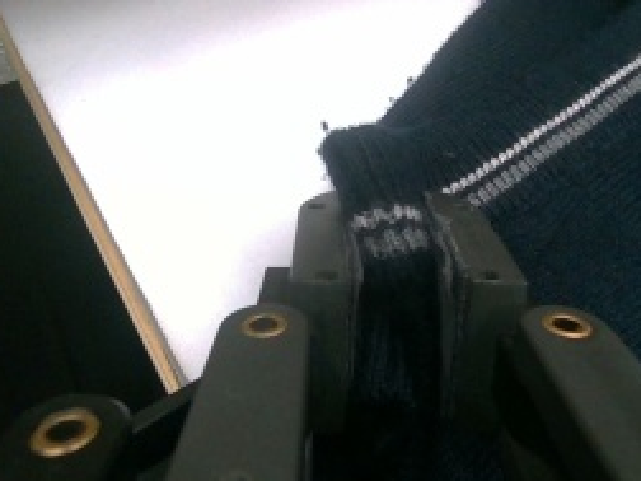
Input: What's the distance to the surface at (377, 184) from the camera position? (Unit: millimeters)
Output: 92 mm.
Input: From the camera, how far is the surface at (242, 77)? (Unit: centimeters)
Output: 15.1 cm.
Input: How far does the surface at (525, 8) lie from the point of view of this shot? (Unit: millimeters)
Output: 158 mm.
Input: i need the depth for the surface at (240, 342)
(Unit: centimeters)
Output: 6.6 cm.
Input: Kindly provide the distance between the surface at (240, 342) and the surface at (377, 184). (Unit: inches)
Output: 1.5 in.
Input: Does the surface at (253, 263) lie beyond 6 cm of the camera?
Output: Yes.
